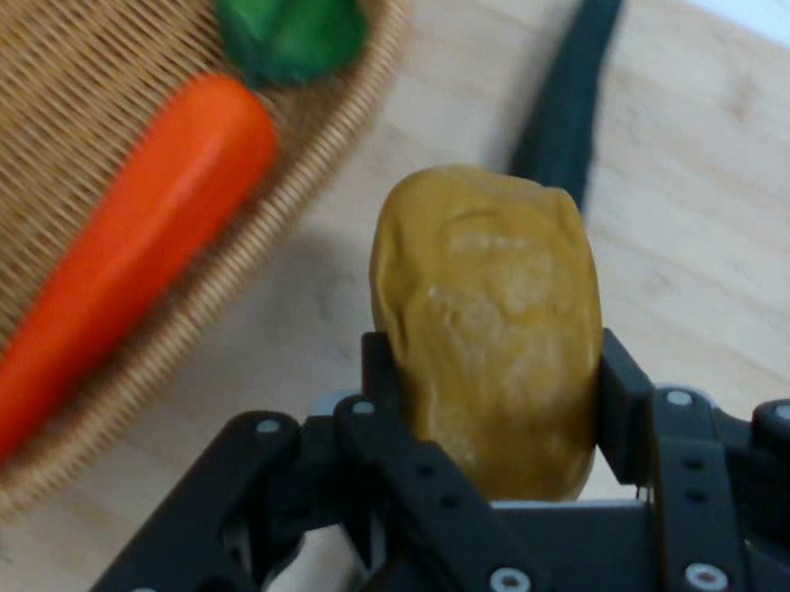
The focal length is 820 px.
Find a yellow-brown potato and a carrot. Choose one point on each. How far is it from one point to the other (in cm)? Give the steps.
Yellow-brown potato: at (483, 274), depth: about 17.4 cm
Carrot: at (205, 151), depth: about 30.4 cm
Gap in the image plane: about 9.4 cm
Depth gap = 30.4 - 17.4 = 13.0 cm
Straight-line distance = sqrt(gap in the image plane^2 + depth gap^2) = sqrt(9.4^2 + 13.0^2) = 16.0 cm
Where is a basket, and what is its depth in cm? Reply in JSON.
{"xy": [53, 55], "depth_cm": 35.8}
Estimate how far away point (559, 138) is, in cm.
32.5
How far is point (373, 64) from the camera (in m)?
0.281
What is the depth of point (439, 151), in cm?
34.9
